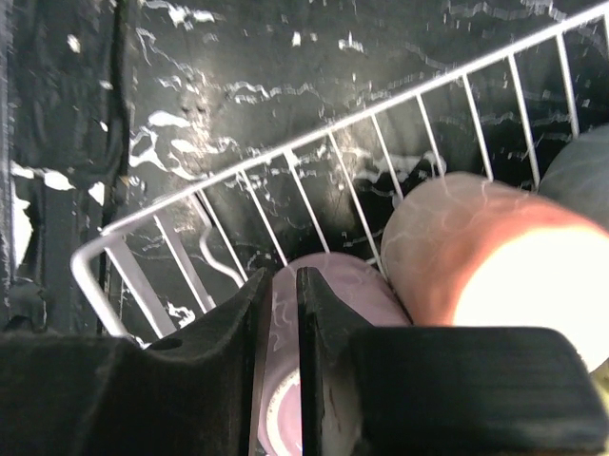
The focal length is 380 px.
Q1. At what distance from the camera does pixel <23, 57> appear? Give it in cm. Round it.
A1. 23

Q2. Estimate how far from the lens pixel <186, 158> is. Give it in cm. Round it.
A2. 25

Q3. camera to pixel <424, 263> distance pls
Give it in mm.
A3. 165

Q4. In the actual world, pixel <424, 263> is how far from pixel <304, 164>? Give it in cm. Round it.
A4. 12

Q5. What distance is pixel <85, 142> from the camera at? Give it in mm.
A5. 249

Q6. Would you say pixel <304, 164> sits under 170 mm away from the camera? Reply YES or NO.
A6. NO

